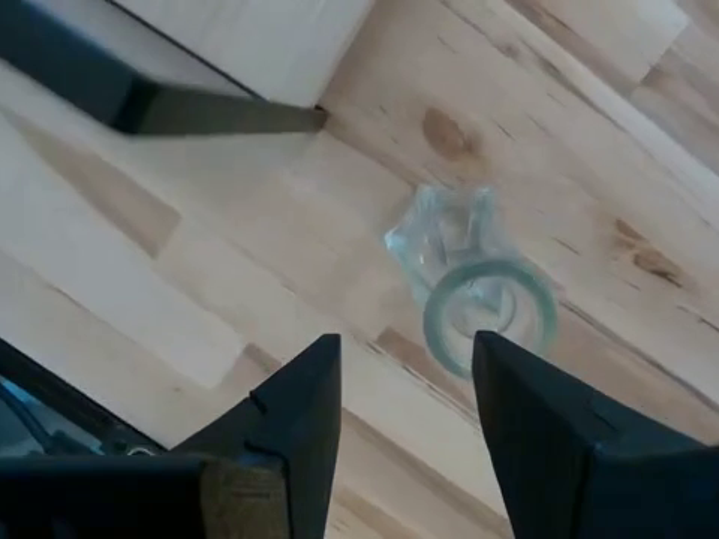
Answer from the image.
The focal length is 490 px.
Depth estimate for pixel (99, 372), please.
Roughly 0.296 m.
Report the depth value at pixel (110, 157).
Roughly 0.263 m.
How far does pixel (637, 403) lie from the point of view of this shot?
Roughly 0.272 m.
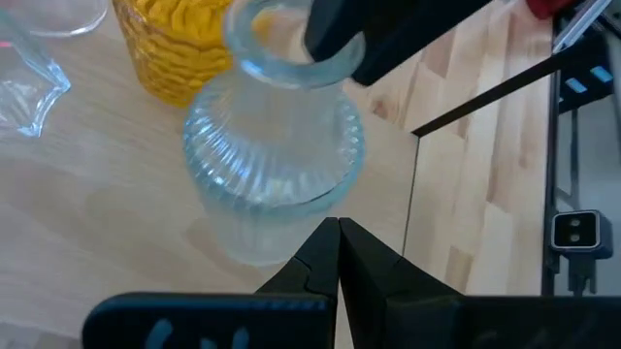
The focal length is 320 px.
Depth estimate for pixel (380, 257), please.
Roughly 0.075 m.
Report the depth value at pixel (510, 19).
Roughly 0.477 m.
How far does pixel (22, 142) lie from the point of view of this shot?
Roughly 0.157 m.
